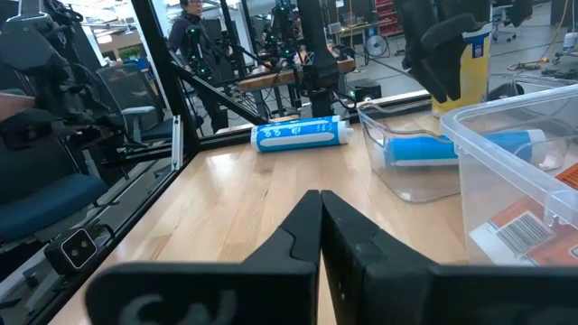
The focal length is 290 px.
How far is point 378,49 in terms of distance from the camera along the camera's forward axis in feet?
14.284

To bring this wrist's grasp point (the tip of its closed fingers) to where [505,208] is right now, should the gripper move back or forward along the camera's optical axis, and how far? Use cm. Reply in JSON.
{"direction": "forward", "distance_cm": 10.4}

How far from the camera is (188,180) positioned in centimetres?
63.7

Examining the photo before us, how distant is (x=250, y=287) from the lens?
0.035 meters

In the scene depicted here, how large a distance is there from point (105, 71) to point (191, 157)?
2090 millimetres

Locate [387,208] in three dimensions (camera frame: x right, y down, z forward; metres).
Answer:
(0.136, 0.063, 0.395)

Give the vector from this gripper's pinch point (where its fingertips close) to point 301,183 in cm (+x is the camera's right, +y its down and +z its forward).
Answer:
(1.4, 1.9, 40.3)

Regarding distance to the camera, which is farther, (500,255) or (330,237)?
(500,255)

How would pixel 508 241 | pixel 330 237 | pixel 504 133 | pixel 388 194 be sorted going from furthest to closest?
1. pixel 388 194
2. pixel 504 133
3. pixel 508 241
4. pixel 330 237

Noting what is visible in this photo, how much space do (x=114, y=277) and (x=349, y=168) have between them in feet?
1.659

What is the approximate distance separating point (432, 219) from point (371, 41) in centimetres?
449.9

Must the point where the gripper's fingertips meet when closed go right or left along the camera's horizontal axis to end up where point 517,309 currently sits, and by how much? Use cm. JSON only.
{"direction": "right", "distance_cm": 1.8}

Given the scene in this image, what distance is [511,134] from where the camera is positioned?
0.255 meters

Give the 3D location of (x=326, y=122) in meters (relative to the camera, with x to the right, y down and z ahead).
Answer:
(0.084, -0.085, 0.630)

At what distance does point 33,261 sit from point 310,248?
2.684 meters

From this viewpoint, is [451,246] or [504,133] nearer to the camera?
[504,133]

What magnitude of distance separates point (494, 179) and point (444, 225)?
14.7 centimetres

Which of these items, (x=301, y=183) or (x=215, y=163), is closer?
(x=301, y=183)

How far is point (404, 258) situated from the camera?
0.202 ft

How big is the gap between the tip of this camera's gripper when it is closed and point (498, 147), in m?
0.148

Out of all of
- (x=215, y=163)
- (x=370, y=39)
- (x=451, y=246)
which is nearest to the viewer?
(x=451, y=246)

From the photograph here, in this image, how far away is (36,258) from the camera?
6.574ft

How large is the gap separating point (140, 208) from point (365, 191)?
412 millimetres

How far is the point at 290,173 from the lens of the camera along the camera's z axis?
55.5cm

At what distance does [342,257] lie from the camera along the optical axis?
0.076m

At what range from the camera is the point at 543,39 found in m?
4.342

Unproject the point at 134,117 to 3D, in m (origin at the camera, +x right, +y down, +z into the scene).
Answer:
(-1.179, -0.341, 2.258)
